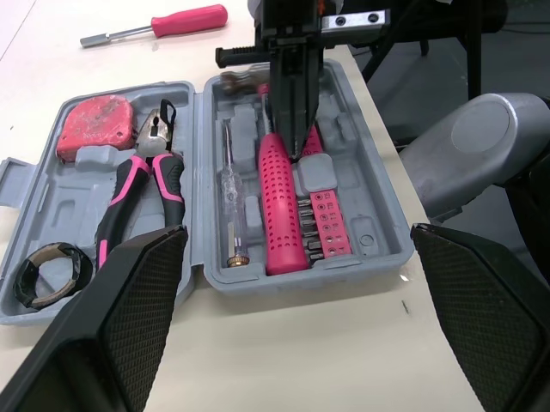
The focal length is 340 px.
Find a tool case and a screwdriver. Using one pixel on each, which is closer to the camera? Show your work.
Tool case: pixel (62, 199), depth ≈ 25.0 cm
Screwdriver: pixel (193, 21), depth ≈ 37.6 cm
Compare the depths: 25.0 < 37.6
Answer: tool case
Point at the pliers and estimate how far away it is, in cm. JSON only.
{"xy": [153, 154], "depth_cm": 25.1}
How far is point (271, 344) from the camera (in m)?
0.187
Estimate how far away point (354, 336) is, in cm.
18.5
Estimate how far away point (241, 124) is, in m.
0.265
